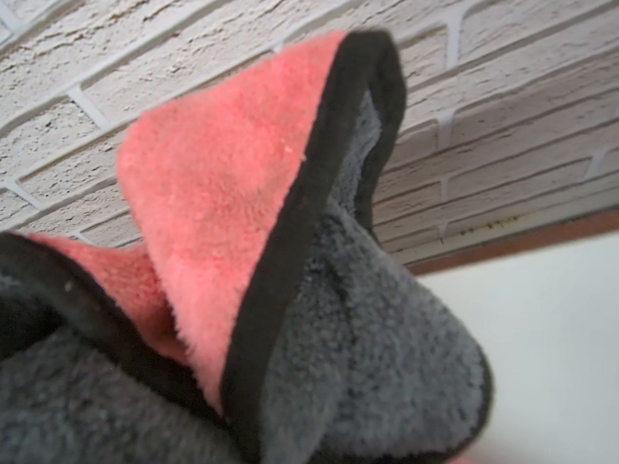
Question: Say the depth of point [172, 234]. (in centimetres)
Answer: 5.8 centimetres

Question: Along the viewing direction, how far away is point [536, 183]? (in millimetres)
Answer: 447 millimetres

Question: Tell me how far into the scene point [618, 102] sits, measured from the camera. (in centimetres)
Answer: 36.8 centimetres

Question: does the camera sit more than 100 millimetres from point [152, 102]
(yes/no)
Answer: Yes

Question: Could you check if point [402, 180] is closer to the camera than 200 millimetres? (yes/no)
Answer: No

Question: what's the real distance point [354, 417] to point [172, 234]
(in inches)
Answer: 1.9 inches

